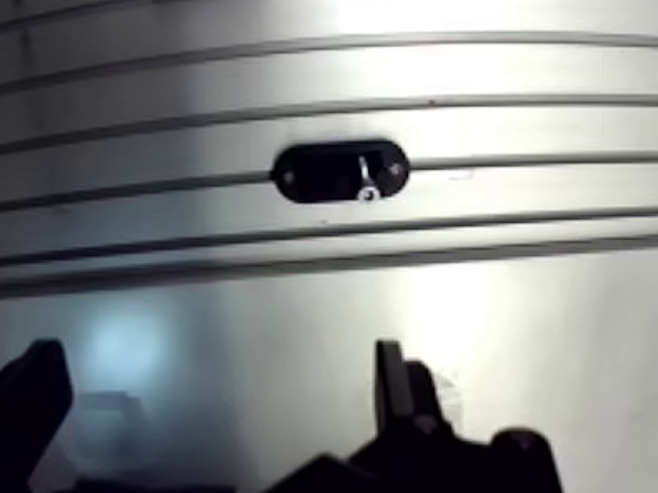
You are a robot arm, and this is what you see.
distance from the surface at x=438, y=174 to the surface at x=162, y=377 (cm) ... 30.0
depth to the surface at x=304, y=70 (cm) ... 46.9
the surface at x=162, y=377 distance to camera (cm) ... 55.6
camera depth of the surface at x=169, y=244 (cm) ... 52.1
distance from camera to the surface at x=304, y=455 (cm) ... 59.6
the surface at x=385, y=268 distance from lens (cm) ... 52.2
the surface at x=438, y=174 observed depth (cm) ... 50.2
